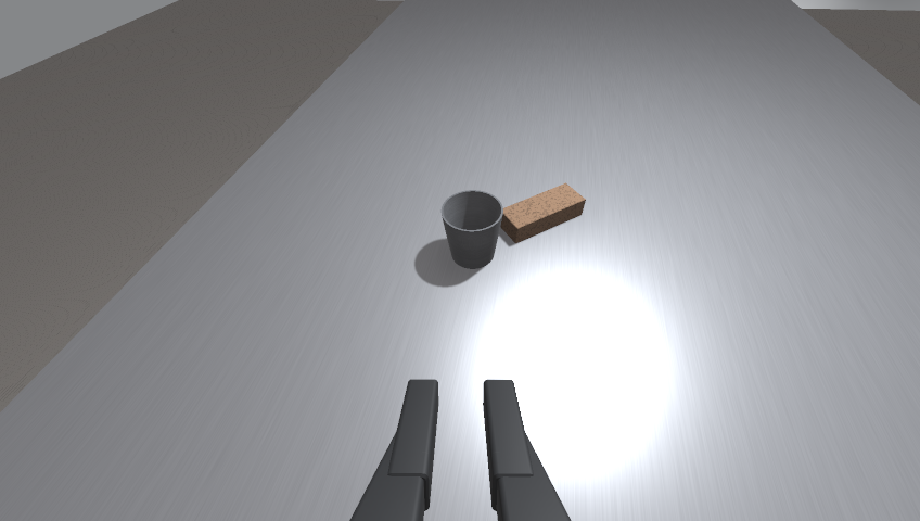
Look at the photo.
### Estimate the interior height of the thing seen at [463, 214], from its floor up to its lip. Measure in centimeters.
roughly 6.5 centimetres

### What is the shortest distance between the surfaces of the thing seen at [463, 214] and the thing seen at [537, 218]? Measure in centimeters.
roughly 2.5 centimetres

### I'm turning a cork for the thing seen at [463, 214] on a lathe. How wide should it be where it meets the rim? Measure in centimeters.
roughly 6.7 centimetres

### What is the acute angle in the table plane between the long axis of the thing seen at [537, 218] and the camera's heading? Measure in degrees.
roughly 64°

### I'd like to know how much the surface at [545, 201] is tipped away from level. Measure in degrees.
roughly 0°

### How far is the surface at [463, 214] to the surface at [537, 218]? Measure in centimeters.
roughly 9.4 centimetres

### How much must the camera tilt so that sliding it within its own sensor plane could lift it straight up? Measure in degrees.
roughly 49°

